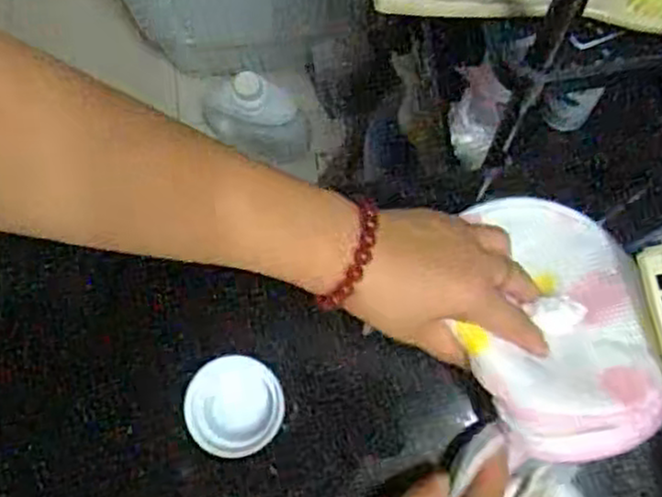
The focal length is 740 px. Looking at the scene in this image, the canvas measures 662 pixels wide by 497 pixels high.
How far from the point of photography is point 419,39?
934mm

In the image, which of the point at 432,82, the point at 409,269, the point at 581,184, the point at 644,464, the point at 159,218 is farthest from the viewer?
the point at 432,82

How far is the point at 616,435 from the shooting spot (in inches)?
16.82

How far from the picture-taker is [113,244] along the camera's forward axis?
367 millimetres

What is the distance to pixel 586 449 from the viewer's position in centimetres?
42.3

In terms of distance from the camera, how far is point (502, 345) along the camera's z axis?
1.444 ft

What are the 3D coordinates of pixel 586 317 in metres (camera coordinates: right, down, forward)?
(0.166, 0.045, 0.476)

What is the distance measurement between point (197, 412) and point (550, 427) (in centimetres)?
21.3

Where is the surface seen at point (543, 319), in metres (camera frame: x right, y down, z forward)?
(0.135, 0.045, 0.468)

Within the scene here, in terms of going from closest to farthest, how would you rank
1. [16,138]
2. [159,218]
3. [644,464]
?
1. [16,138]
2. [159,218]
3. [644,464]

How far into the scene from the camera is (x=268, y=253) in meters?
0.38

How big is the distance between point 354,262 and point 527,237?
15.2 centimetres

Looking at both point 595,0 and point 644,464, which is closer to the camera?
point 595,0

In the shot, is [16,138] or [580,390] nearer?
[16,138]

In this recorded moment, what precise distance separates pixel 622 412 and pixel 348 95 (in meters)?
0.68

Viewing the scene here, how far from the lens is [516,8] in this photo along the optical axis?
0.38 m

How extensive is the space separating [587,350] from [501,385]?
7.3 cm

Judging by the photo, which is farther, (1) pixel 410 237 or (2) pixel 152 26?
(2) pixel 152 26

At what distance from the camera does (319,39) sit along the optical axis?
3.283 feet

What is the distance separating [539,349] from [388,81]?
1.992ft

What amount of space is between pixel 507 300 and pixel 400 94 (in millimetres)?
592

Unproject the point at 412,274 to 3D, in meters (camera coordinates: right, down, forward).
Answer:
(0.045, 0.014, 0.406)

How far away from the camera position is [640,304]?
483 millimetres
